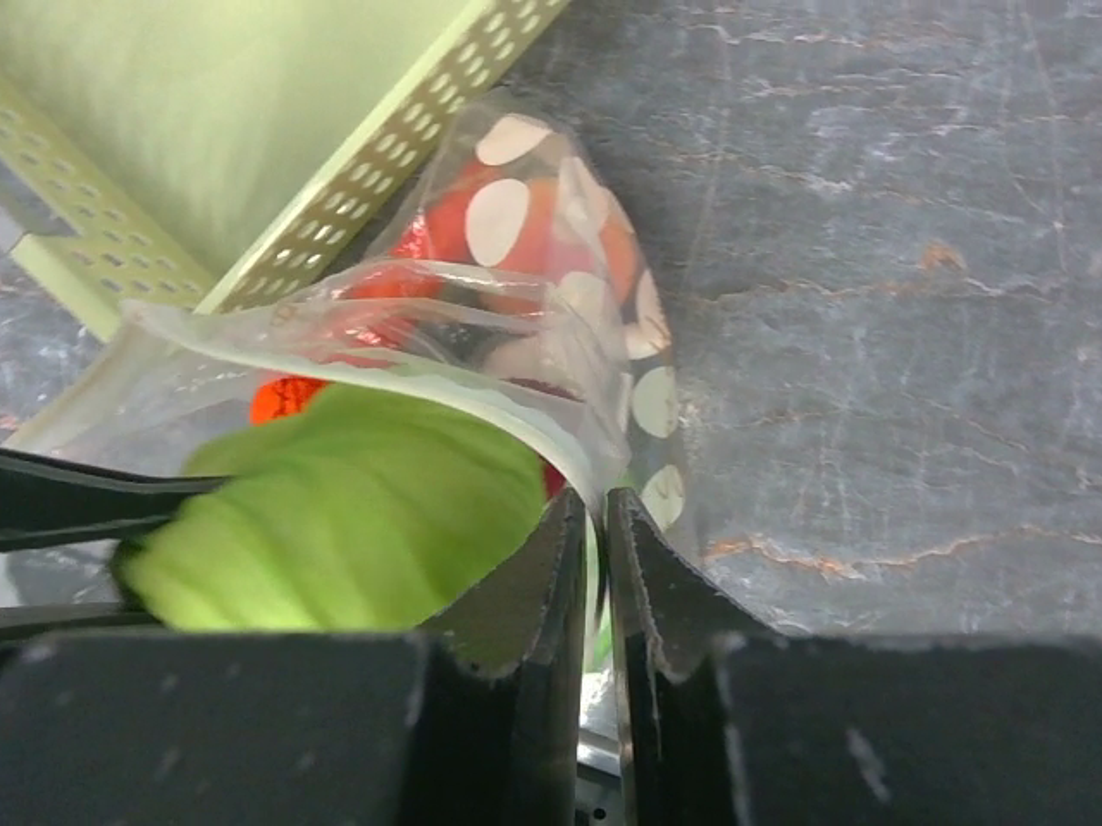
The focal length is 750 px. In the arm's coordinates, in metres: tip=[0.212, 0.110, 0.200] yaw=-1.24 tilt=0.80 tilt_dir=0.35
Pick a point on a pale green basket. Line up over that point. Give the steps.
Pale green basket: pixel (300, 93)
Where the gripper would land: (612, 413)
Gap right in the image ≈ -0.136 m
Gap up in the image ≈ 0.142 m
Image right, in the arm's axes = (cos(yaw), sin(yaw)) = (cos(-1.24), sin(-1.24)) = (0.325, -0.946)
Image up, in the arm's axes = (-sin(yaw), cos(yaw)) = (0.946, 0.325)
Move = gap right × image right + gap up × image up = -0.136 × (0.325, -0.946) + 0.142 × (0.946, 0.325) = (0.090, 0.175) m
Goal = tip + move = (0.212, 0.110) + (0.090, 0.175) = (0.302, 0.285) m
Distance to move = √(0.090² + 0.175²) = 0.197 m
Lined up already (within 0.02 m)? 0.197 ≥ 0.02, so no
